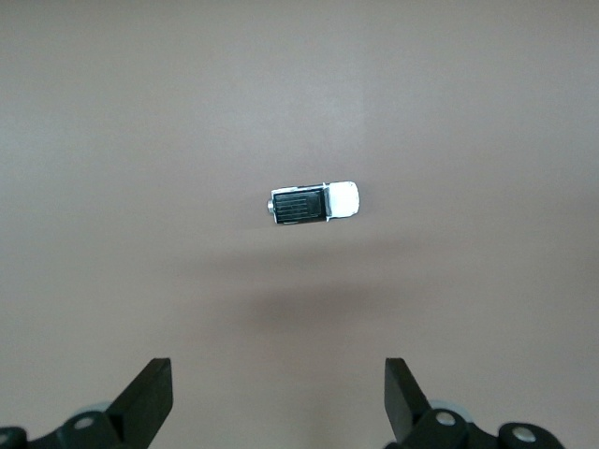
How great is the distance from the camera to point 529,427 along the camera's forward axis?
0.316 ft

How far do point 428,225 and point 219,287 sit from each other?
1.104 feet

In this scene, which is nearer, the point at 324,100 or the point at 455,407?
the point at 324,100

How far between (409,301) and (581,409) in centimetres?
34.4

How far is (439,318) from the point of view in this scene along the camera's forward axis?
0.57 meters

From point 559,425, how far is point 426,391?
0.23m

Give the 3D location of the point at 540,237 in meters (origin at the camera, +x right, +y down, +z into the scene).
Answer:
(0.363, 0.013, 0.548)

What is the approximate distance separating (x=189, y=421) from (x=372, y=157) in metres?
0.53

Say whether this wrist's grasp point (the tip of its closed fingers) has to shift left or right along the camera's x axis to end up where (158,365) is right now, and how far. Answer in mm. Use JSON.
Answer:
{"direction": "left", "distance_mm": 47}

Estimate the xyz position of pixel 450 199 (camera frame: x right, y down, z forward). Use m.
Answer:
(0.222, -0.043, 0.542)

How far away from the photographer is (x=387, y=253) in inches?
21.96

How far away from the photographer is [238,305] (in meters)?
0.57

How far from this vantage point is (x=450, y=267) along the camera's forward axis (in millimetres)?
559

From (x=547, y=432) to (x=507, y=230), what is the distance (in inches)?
20.33

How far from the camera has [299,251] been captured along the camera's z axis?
560 mm

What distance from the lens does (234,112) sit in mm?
527

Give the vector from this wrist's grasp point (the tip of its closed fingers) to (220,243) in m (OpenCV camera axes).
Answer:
(-0.116, -0.039, 0.396)

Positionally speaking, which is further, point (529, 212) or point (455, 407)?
point (455, 407)

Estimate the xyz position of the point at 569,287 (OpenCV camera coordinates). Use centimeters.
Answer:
(41.6, 9.2, 56.0)

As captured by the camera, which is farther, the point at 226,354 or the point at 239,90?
the point at 226,354

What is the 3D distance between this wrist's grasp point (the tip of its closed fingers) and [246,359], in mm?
458

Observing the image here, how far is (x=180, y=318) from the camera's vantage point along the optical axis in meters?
0.58

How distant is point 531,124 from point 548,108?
33 millimetres

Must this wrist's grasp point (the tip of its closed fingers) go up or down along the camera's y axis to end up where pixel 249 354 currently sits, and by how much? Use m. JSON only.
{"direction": "down", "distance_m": 0.142}

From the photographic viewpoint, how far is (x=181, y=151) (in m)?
0.54
